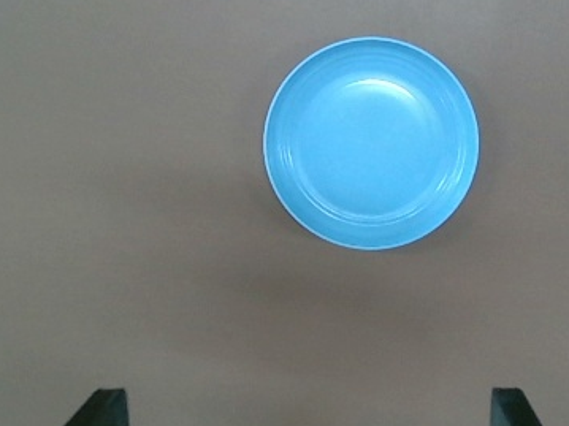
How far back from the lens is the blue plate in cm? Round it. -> 58 centimetres.
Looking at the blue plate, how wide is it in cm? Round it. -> 20 centimetres.
